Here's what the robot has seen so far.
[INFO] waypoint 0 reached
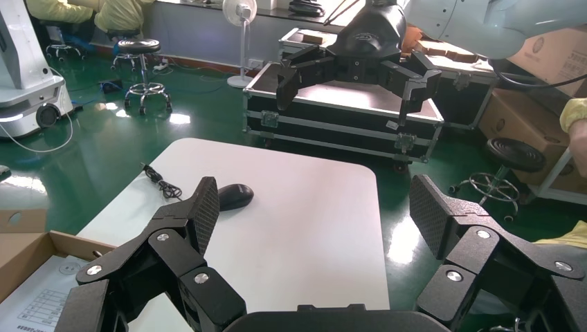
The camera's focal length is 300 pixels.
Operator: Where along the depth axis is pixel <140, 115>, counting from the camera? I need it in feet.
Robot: 8.2 feet
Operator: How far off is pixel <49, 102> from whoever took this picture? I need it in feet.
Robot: 7.0 feet
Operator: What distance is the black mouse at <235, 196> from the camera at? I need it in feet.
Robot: 2.1 feet
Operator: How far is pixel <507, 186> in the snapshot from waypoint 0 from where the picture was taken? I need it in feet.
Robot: 6.6 feet
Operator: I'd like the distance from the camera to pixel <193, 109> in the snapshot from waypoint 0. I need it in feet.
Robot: 8.7 feet
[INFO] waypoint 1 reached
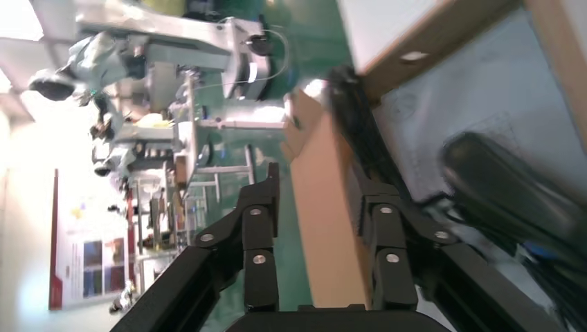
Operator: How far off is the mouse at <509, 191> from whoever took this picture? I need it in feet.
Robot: 0.5 feet
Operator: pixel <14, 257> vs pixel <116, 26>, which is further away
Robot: Pixel <14, 257>
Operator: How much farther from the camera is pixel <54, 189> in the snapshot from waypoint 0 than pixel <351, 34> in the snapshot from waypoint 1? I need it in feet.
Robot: 4.5 feet
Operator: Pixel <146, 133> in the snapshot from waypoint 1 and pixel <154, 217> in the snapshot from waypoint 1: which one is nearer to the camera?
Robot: Pixel <146, 133> in the snapshot from waypoint 1
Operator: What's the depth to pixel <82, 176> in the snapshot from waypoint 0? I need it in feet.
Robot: 6.0 feet
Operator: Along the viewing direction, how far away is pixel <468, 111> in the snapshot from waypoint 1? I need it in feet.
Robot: 0.7 feet
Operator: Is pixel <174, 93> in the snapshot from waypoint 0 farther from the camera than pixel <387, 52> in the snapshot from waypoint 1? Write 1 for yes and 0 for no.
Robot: 1
